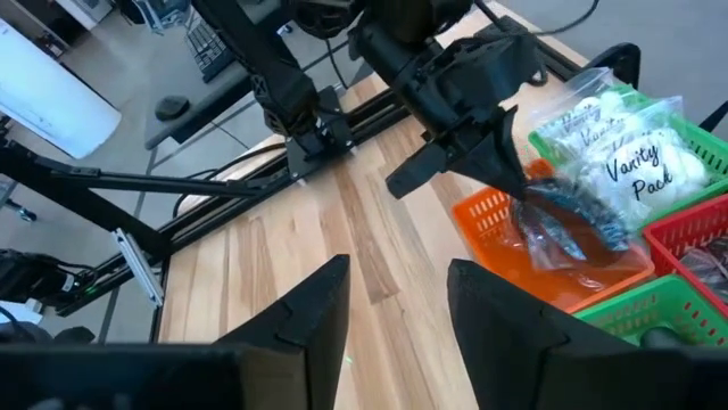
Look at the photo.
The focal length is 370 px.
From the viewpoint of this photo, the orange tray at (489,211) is 16 inches away.
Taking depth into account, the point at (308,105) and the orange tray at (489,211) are 13 inches apart.
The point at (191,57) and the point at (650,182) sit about 47 inches from each other.
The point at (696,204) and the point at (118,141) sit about 173 inches from each other.
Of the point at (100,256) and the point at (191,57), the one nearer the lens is the point at (191,57).
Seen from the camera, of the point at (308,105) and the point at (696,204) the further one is the point at (308,105).
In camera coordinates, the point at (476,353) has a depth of 3 inches.
